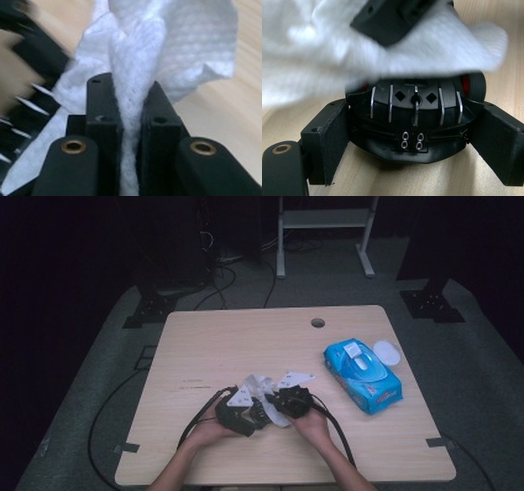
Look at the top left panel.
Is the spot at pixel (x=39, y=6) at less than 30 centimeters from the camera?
yes
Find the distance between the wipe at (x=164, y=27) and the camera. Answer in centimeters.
approx. 8.9 centimeters
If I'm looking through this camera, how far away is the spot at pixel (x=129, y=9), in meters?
approx. 0.094 meters
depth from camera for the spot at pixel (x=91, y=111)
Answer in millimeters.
approx. 78 millimeters
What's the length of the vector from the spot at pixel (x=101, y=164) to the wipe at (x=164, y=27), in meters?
approx. 0.043 meters
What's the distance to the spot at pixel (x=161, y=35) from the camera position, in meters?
approx. 0.087 meters
